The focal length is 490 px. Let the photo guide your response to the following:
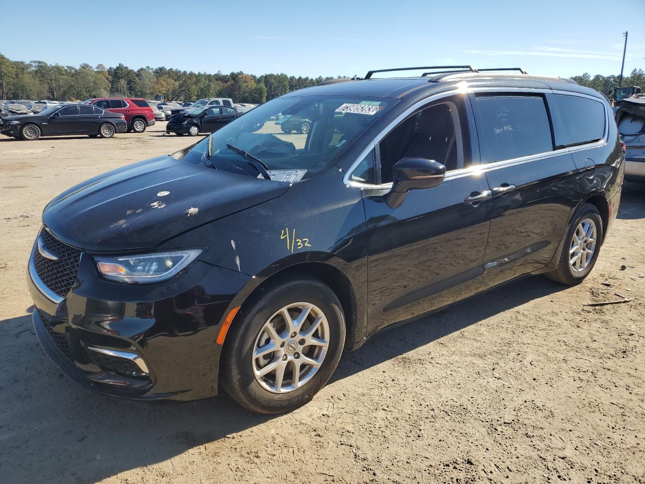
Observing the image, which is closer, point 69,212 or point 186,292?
point 186,292

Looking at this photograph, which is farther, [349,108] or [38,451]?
[349,108]

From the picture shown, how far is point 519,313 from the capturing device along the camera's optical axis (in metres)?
4.25

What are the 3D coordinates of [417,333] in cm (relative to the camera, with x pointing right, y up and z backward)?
(75, -73, -385)

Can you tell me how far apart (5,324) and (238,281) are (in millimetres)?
2390

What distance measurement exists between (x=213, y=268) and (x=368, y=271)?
98 centimetres

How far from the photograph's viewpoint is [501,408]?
2930mm

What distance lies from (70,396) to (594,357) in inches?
140

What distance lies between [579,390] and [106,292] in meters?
2.89

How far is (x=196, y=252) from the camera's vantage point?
2.38m

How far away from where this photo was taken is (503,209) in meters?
3.61

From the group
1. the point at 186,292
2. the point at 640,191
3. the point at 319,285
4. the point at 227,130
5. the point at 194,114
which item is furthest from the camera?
the point at 194,114

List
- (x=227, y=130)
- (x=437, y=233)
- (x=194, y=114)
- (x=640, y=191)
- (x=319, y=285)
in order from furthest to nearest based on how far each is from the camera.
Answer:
(x=194, y=114) > (x=640, y=191) > (x=227, y=130) > (x=437, y=233) > (x=319, y=285)

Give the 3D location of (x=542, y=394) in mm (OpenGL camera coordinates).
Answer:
(1397, -966, -3080)

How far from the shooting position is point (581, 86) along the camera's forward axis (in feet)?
15.6

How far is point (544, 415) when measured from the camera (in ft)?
9.44

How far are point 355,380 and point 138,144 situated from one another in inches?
676

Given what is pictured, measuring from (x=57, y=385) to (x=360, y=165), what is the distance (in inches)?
90.1

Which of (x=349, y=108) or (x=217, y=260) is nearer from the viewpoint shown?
(x=217, y=260)

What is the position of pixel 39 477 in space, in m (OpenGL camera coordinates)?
(-1.33, -1.11, -2.28)

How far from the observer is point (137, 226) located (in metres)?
2.49

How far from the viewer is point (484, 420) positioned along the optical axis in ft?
9.21

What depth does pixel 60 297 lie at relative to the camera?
8.15ft
